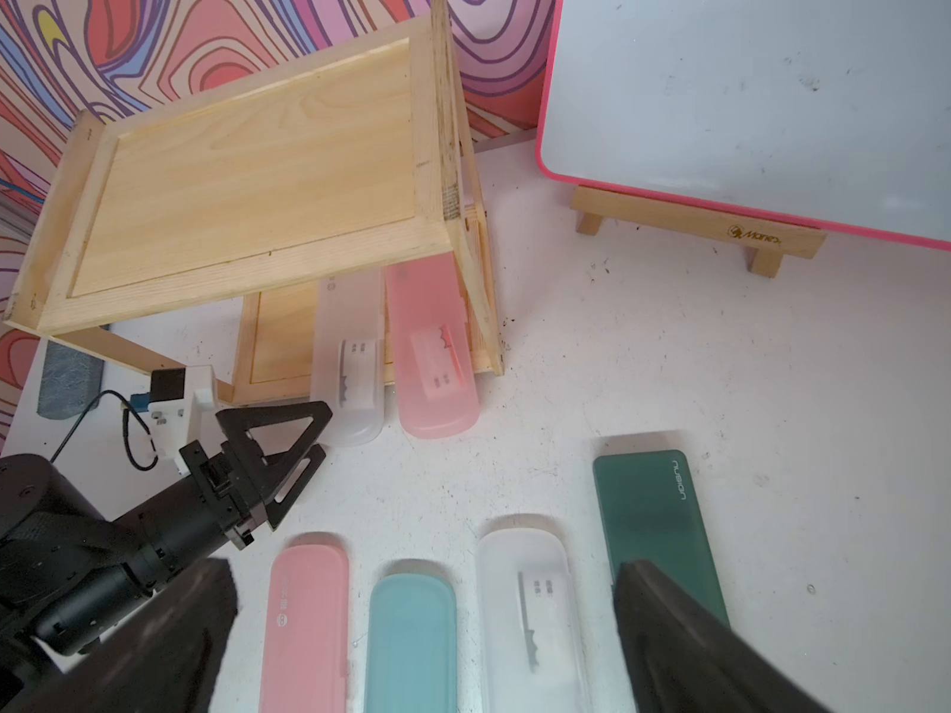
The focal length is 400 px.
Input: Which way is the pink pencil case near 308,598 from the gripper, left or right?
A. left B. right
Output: A
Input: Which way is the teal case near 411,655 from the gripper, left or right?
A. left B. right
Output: A
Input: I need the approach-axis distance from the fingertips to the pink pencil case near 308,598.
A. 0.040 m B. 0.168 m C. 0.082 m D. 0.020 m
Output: B
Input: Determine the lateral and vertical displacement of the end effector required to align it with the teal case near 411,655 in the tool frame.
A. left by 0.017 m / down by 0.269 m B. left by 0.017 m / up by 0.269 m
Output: A
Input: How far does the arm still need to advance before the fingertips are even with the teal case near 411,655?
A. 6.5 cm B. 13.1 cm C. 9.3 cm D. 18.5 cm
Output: B
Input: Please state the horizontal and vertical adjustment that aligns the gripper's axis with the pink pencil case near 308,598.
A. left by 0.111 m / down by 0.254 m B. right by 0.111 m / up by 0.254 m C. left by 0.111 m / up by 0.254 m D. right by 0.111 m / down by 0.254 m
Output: A
